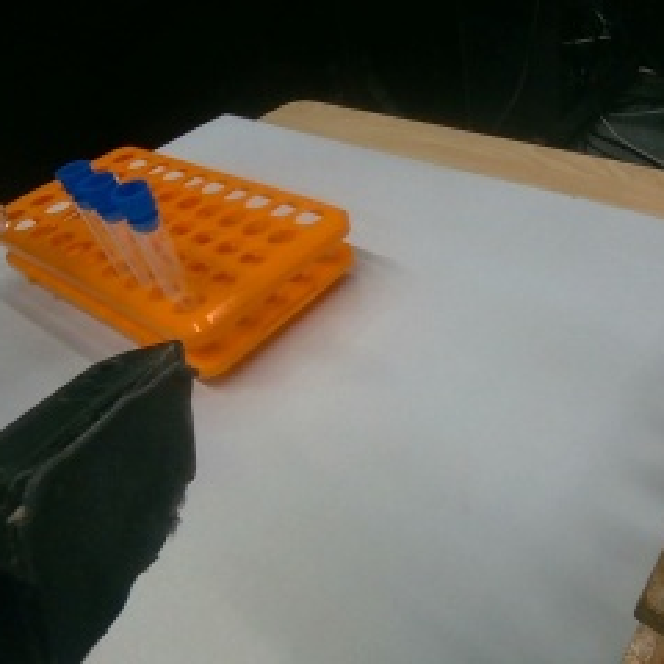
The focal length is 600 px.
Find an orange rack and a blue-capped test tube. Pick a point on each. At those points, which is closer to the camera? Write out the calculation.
Orange rack: pixel (258, 239), depth ≈ 34.3 cm
Blue-capped test tube: pixel (131, 197), depth ≈ 25.5 cm
Depths: 25.5 < 34.3
Closer to the camera: blue-capped test tube
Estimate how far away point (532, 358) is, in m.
0.315
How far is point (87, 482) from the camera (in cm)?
6.4
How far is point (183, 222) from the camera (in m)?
0.369
